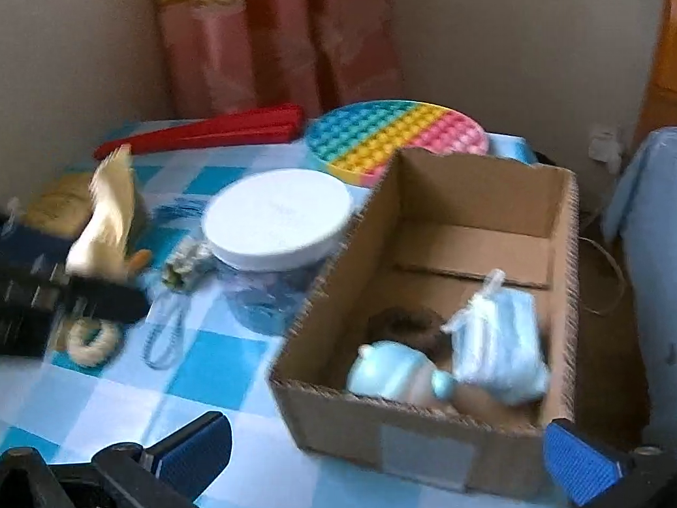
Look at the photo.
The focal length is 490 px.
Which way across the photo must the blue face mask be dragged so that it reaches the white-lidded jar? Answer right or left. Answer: Left.
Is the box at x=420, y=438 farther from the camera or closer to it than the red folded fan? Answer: Closer.
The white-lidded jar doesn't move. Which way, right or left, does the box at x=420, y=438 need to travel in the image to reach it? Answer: Left.
